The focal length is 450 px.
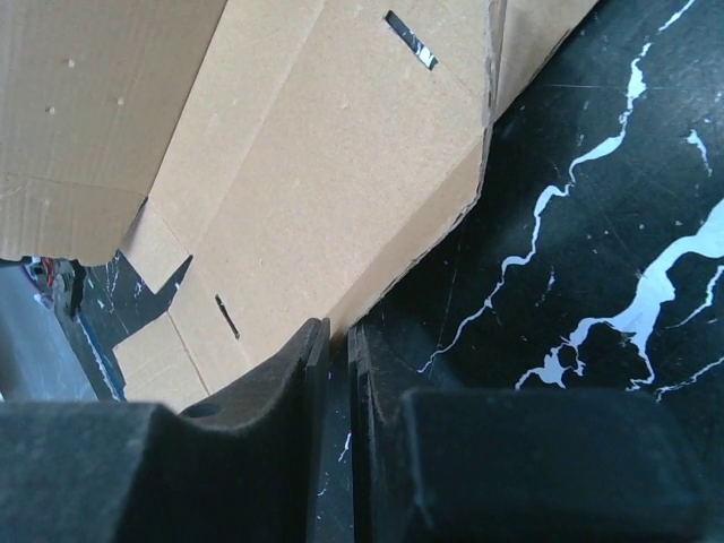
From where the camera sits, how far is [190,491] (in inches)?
1.67

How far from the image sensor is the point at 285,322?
0.215 metres

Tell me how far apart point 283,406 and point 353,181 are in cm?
11.7

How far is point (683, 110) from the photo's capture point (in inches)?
4.27

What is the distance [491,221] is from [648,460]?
12.0 cm

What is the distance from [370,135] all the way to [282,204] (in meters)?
0.059

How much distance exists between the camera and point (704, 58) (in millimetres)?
105

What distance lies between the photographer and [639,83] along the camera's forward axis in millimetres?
113

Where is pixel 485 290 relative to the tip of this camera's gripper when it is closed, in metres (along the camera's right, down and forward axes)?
(0.050, -0.012, 0.001)

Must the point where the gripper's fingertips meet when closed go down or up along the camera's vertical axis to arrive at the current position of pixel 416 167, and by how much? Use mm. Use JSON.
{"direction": "up", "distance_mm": 55}

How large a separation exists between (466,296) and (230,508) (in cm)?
11.6

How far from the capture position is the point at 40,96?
0.216 m

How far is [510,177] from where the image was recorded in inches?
5.47

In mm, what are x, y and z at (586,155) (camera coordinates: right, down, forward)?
(63, -34, 124)

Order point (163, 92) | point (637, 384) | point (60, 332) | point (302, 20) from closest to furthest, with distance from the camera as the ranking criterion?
1. point (637, 384)
2. point (302, 20)
3. point (163, 92)
4. point (60, 332)

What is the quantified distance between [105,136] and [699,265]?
27.5cm

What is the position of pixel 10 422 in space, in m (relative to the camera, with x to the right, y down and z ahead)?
(-0.026, 0.011, 0.032)

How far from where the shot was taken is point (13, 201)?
0.248 meters

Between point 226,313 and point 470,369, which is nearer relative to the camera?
point 470,369

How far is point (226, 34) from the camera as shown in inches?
8.48

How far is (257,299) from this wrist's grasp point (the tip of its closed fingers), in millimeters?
91

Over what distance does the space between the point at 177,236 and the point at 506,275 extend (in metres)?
0.208

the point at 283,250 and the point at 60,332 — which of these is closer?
the point at 283,250

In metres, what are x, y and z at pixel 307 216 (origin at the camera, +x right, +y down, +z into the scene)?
(-0.024, -0.026, 0.196)

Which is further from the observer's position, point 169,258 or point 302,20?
point 169,258

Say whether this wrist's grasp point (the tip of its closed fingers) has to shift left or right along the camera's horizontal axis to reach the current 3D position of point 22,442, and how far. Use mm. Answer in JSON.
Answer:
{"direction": "left", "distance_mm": 16}

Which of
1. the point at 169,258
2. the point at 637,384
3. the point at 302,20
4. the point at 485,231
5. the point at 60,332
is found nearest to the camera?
the point at 637,384
